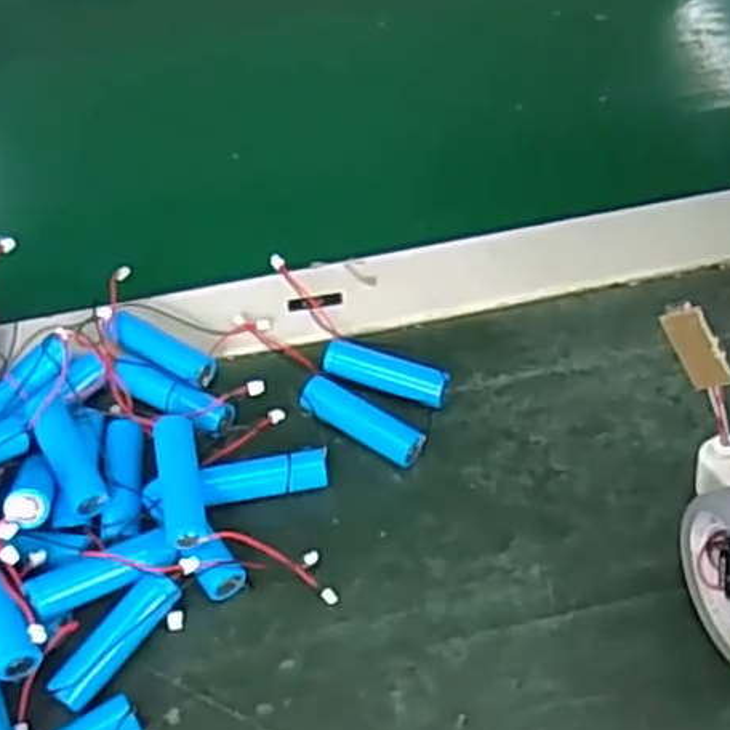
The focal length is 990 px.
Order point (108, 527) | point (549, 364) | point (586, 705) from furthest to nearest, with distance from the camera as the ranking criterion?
point (549, 364) > point (108, 527) > point (586, 705)

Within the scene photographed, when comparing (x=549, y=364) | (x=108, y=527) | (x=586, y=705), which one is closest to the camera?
(x=586, y=705)

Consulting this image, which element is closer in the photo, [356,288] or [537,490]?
[537,490]

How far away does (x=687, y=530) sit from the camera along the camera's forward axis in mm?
326

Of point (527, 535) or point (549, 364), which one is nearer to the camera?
point (527, 535)

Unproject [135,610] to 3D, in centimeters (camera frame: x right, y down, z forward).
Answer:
(-7.6, 8.2, 32.9)

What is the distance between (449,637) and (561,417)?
0.10 m

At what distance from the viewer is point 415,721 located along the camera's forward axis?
31.7 cm

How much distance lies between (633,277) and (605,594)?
15.0 centimetres

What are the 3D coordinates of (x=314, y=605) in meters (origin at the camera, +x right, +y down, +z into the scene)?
(-0.017, 0.083, 0.341)

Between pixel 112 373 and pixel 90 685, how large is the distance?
122mm

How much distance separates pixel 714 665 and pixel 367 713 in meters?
0.12

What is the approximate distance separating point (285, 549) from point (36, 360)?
0.13 m

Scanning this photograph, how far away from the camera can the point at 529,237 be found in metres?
0.43

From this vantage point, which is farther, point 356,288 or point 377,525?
point 356,288

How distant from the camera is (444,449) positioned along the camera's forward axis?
380mm

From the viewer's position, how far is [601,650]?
32.8 centimetres

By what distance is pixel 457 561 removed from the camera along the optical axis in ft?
1.15

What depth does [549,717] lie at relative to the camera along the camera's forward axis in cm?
31.5

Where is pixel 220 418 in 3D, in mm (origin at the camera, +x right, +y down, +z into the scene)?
(-55, 20, 376)

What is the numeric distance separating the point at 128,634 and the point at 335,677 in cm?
7.0

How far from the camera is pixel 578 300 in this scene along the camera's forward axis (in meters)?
0.42

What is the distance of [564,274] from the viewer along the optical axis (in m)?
0.42
